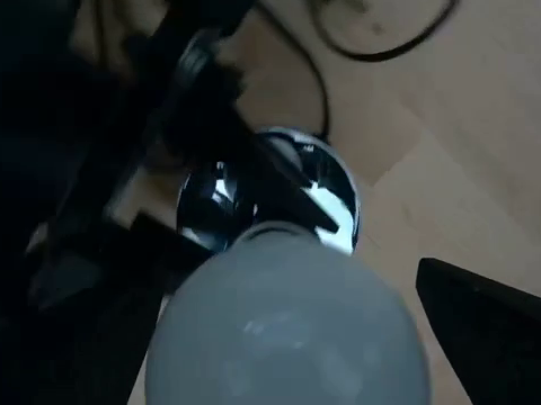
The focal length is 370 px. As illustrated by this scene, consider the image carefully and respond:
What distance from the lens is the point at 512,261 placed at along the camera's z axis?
0.713 feet

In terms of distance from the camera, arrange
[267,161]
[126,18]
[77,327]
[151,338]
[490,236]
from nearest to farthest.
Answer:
[77,327] < [151,338] < [267,161] < [126,18] < [490,236]

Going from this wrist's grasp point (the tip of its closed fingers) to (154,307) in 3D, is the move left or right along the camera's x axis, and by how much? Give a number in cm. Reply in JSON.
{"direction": "left", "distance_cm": 3.6}

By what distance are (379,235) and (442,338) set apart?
0.389ft

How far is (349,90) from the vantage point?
18.9cm

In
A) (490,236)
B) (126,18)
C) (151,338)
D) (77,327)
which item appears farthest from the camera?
(490,236)

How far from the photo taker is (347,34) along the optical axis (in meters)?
0.182

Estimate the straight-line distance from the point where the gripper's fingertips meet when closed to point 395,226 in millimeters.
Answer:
119

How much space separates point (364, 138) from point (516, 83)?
8.1cm

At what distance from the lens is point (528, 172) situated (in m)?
0.203

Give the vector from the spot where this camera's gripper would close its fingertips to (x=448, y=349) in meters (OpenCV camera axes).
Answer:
(0.038, 0.018, -0.017)

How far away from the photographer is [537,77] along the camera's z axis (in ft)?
0.625

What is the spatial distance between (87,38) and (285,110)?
10.6cm

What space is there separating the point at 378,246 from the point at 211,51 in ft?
0.476

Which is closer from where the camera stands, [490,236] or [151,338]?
[151,338]

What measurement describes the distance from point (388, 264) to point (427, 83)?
0.333ft

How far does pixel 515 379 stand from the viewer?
7.2cm

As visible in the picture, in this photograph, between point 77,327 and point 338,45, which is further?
point 338,45

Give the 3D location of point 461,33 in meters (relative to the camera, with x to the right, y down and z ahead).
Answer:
(0.095, -0.084, 0.184)

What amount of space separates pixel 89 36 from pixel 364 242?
182 mm

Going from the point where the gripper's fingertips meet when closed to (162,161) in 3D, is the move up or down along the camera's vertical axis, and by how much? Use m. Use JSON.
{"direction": "up", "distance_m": 0.041}

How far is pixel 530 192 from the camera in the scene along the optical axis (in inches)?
8.14

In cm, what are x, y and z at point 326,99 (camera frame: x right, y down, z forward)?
(2.9, -5.3, 19.0)

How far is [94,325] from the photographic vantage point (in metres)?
0.066

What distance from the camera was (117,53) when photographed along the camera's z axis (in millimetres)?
182

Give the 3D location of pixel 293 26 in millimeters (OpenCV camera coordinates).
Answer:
(11, -87, 181)

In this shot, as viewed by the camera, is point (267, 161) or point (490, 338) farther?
point (267, 161)
